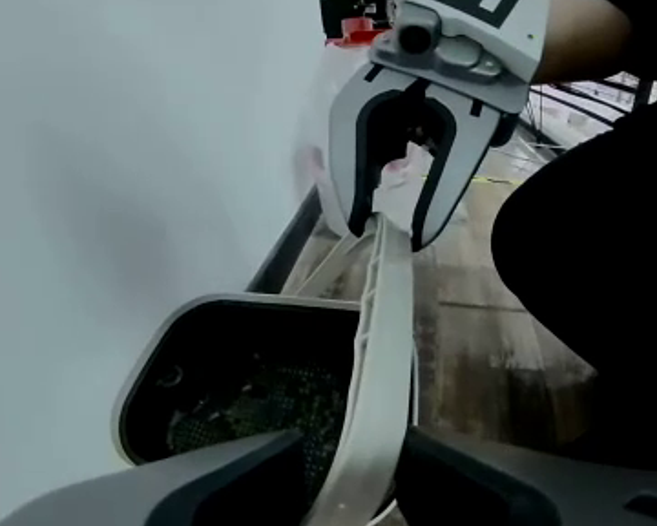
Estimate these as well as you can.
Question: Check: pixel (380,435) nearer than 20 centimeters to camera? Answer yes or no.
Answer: Yes

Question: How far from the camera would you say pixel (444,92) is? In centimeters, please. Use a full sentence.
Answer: Measured from the camera, pixel (444,92) is 15.3 centimeters away.

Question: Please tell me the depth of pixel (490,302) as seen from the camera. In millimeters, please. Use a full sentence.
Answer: Seen from the camera, pixel (490,302) lies at a depth of 542 millimeters.

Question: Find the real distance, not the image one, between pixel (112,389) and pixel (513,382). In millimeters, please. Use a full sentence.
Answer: A string stretched from pixel (112,389) to pixel (513,382) would measure 589 millimeters.

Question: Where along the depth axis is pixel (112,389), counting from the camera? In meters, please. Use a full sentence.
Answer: From the lens, pixel (112,389) is about 0.242 meters away.

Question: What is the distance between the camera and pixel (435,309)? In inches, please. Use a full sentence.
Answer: From the lens, pixel (435,309) is about 21.7 inches away.

